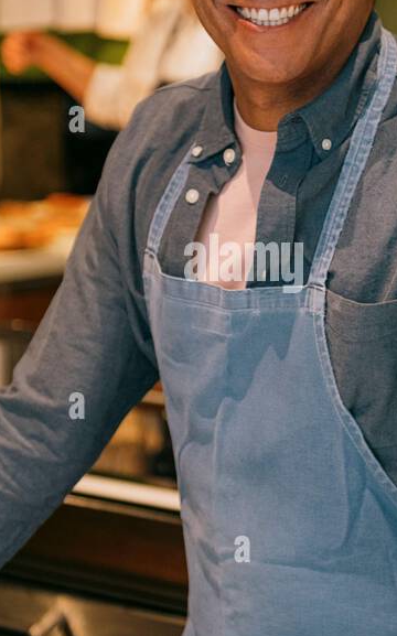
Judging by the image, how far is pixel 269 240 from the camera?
5.23 ft

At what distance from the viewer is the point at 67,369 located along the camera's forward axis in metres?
1.72

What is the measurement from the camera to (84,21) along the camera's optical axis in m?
5.35

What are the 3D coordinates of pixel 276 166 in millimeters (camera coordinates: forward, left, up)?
(1600, -69, 134)

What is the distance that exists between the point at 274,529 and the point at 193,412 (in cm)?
13

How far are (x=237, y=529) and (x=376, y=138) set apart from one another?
37cm

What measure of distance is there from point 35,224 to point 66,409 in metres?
3.38

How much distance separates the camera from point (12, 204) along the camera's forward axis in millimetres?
5461

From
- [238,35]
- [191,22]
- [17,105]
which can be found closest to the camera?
[238,35]

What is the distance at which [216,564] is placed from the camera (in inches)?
64.5

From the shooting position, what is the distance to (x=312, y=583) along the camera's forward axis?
1576 mm

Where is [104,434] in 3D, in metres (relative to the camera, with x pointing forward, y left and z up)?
(1.74, 0.09, -0.11)

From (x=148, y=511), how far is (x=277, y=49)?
96 cm

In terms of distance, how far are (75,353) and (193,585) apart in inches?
9.7

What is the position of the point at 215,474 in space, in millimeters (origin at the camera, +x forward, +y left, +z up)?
(1618, -15, -140)

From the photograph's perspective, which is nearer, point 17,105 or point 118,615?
point 118,615

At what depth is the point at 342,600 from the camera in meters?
1.57

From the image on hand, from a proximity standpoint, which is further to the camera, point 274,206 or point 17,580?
point 17,580

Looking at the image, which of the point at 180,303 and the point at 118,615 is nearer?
the point at 180,303

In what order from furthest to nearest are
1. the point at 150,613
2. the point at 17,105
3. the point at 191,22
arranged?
the point at 17,105 > the point at 191,22 > the point at 150,613

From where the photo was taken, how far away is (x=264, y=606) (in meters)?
1.60

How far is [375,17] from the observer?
166 centimetres

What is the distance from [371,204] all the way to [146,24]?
9.67 ft
